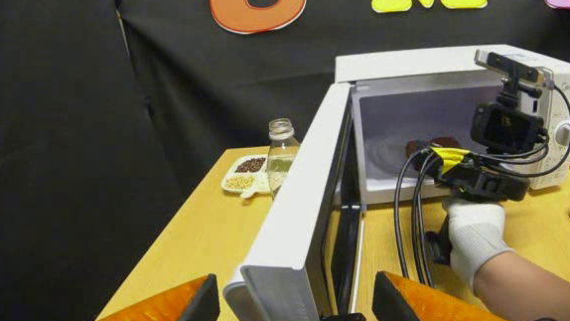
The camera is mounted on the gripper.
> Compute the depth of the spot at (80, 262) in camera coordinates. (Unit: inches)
28.1
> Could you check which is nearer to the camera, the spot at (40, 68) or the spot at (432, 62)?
spot at (432, 62)
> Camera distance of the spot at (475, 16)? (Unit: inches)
27.1
